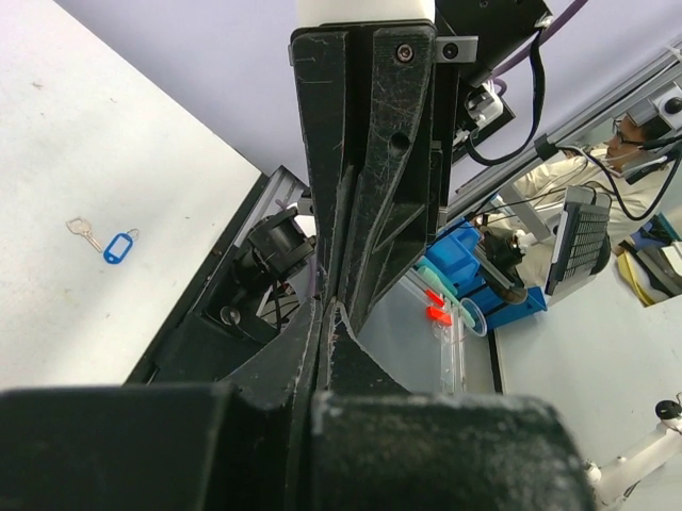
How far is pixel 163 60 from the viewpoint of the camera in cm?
74.4

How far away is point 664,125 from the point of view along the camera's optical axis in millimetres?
629

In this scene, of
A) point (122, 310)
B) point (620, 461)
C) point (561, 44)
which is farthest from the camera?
point (620, 461)

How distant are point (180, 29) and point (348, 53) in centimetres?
68.4

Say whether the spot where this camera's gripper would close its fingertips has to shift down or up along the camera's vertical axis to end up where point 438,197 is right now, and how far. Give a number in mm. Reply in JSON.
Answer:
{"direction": "up", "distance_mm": 47}

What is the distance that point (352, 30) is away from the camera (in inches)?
6.42

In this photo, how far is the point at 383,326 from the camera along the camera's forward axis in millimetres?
814

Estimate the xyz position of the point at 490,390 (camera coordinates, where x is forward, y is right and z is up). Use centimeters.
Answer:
(259.3, 94.5, -80.8)

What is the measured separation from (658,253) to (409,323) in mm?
2230

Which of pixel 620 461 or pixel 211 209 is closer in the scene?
pixel 211 209

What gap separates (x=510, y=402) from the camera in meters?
0.033

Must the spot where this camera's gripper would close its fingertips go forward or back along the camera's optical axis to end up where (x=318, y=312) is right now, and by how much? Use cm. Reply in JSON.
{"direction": "back", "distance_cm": 2.1}

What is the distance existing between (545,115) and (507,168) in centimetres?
10.0

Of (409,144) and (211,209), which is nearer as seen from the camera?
(409,144)

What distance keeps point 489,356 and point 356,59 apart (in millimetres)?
2926

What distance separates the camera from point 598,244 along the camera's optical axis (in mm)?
812

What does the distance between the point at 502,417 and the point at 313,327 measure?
0.084 metres

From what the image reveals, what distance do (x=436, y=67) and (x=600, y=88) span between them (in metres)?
0.614

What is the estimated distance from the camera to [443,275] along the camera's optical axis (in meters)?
1.113

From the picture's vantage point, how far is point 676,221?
2.466 meters

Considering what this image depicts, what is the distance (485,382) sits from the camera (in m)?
2.586

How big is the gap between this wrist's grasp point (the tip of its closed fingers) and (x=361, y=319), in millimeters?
21

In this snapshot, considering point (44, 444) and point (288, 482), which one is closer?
point (44, 444)

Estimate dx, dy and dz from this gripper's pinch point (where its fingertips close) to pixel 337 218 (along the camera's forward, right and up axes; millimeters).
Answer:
(13, 4, 33)

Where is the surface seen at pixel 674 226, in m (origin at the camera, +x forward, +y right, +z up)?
(2.466, 1.997, 0.203)

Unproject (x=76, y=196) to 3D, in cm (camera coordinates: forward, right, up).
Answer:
(51.9, -32.9, 8.0)

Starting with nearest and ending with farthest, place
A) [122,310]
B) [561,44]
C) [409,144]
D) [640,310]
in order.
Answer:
[409,144] < [122,310] < [561,44] < [640,310]
